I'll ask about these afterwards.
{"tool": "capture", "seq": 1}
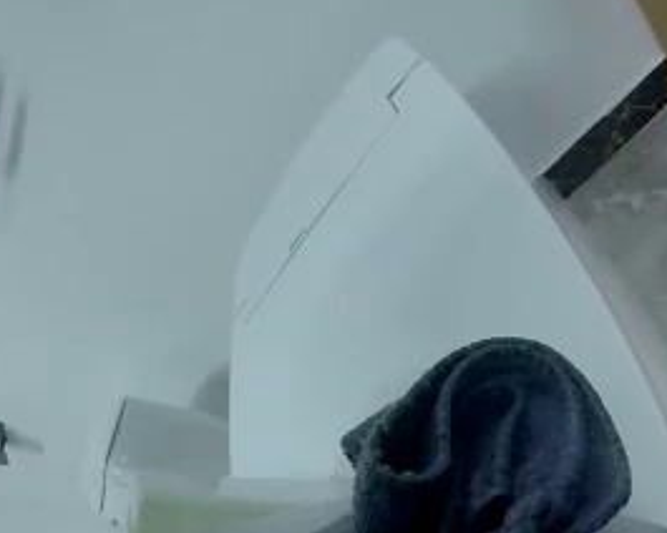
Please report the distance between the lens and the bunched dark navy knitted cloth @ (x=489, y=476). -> 72mm.
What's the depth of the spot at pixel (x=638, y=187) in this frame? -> 550mm.
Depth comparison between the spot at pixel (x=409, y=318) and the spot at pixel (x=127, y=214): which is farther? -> The spot at pixel (x=127, y=214).
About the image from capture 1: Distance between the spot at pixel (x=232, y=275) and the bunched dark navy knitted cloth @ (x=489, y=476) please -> 786mm.
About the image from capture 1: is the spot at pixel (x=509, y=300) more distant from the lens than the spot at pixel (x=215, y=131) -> No.
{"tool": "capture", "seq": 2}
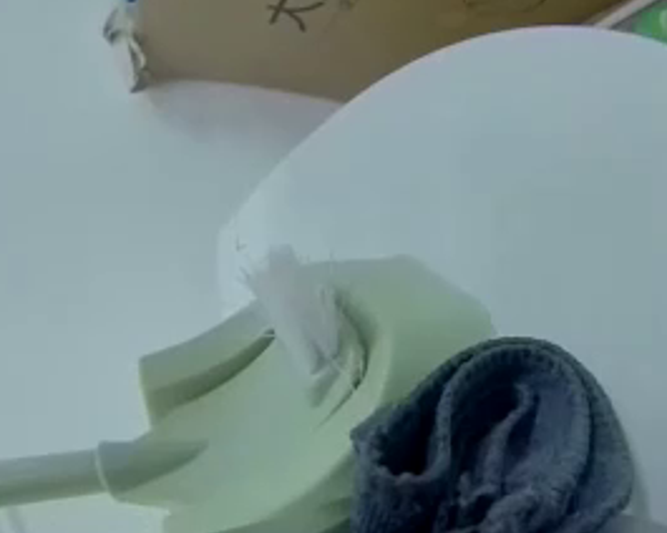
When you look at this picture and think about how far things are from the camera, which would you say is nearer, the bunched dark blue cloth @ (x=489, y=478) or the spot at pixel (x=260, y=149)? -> The bunched dark blue cloth @ (x=489, y=478).
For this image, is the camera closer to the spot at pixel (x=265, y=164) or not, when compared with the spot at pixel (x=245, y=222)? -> No.
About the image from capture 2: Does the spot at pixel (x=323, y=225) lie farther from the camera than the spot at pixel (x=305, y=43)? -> No.
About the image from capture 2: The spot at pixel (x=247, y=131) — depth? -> 781mm.
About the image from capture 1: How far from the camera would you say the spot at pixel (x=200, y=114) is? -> 604mm.
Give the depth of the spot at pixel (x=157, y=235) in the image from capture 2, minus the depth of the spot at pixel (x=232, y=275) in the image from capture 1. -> -122mm.
